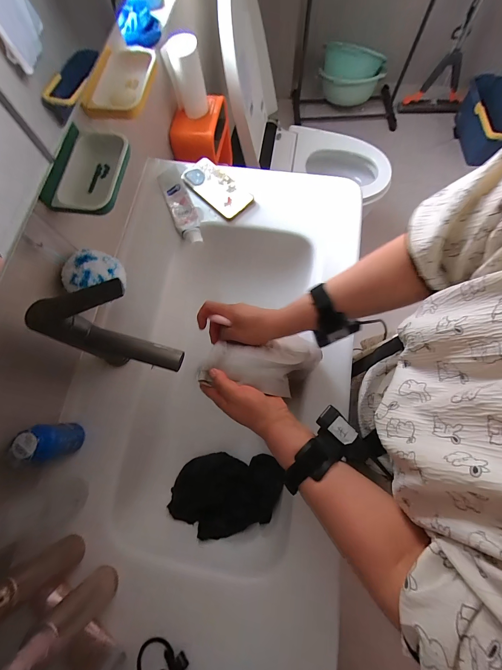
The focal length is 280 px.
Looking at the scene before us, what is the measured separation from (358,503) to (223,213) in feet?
1.79

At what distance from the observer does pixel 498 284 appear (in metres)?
0.20

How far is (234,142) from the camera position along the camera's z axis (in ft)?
2.81

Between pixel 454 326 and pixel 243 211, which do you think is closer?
pixel 454 326

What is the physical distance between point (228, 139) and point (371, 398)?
0.83 meters

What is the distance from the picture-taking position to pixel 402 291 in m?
0.34

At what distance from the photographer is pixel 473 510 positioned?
19.3 centimetres

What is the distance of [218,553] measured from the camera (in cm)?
45.0

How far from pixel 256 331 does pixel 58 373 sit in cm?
32.5

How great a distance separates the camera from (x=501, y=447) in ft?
0.61

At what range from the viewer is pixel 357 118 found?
1.75m

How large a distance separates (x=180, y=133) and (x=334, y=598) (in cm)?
102.4

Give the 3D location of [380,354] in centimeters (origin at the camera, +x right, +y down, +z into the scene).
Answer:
(20.5, 3.1, 44.6)

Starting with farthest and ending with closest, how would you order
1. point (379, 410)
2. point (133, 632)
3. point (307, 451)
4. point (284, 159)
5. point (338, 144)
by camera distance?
point (284, 159) > point (338, 144) > point (133, 632) > point (307, 451) > point (379, 410)

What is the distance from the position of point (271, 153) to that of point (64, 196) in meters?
1.12

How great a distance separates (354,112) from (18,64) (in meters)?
1.93

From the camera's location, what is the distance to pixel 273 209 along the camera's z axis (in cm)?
60.0

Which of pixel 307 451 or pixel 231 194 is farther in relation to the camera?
pixel 231 194

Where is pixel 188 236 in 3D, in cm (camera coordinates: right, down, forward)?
(-12.8, -20.0, 57.2)

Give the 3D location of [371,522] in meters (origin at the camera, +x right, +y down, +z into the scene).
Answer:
(0.117, 0.181, 0.273)

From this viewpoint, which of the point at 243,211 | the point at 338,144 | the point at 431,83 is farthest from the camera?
the point at 431,83

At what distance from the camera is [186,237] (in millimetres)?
573
